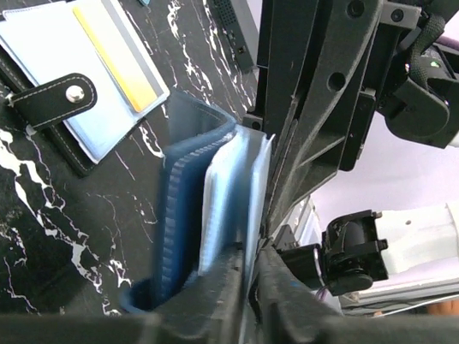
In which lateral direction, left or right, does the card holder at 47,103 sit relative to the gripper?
left

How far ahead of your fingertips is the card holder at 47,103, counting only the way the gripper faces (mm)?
98

